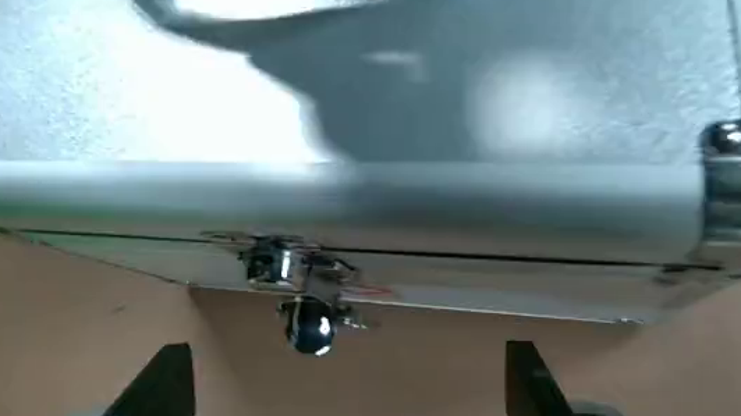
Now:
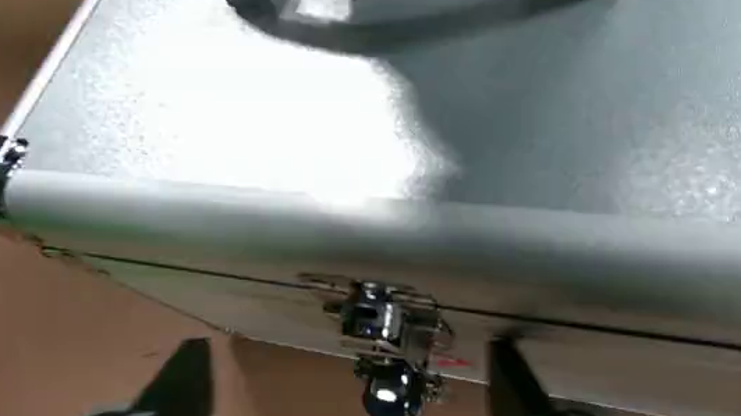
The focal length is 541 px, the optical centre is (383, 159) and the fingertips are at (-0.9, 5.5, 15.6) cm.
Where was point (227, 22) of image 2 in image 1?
[119, 2]
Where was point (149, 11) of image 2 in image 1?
out of view
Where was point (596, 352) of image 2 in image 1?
[483, 274]
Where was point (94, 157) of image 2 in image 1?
[7, 144]
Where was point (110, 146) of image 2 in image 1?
[22, 132]
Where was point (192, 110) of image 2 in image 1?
[94, 92]
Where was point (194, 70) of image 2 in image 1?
[92, 53]
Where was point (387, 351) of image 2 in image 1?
[290, 291]
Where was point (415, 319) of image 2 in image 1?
[312, 261]
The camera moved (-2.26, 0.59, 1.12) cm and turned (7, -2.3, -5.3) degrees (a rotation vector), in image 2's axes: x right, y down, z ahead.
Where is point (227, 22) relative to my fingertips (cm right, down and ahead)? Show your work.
In image 1: (119, 2)
Lens distortion: small
Without the rotation = (119, 2) rotated by (-7, 2.3, 5.3) degrees = (164, 52)
Shift in x = 164 − 227 = -63 px
Pixels from centre = 164 − 383 = -219 px
Depth = (focal length × move right − pixels from centre × move ahead) ÷ shift = (541 × (-2.26) − (-219) × 1.12) ÷ (-63) = (-1222.66 − (-245.28)) ÷ (-63) = -977.38 ÷ (-63) = 15.5 cm
Right of the camera = (x − centre x) × depth ÷ focal length = (227 − 383) × 15.5 ÷ 541 = -4.5 cm
Down from the camera = (y − centre y) × depth ÷ focal length = (22 − 159) × 15.5 ÷ 541 = -3.9 cm
Offset = (right, down, depth) − fingertips = (-4.5, -3.9, 15.5) − (-0.9, 5.5, 15.6) = (-3.6, -9.4, -0.1) cm
Would the fingertips close on that exact spot? no
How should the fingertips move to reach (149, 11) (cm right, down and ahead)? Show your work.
In image 1: out of view, so can't triangulate
Depth ≈ 17.1 cm
Right of the camera = (x − centre x) × depth ÷ focal length = (149 − 383) × 17.1 ÷ 541 = -7.4 cm
Down from the camera = (y − centre y) × depth ÷ focal length = (11 − 159) × 17.1 ÷ 541 = -4.7 cm
Offset = (right, down, depth) − fingertips = (-7.4, -4.7, 17.1) − (-0.9, 5.5, 15.6) = (-6.5, -10.2, 1.5) cm
Would the fingertips close on that exact spot? no
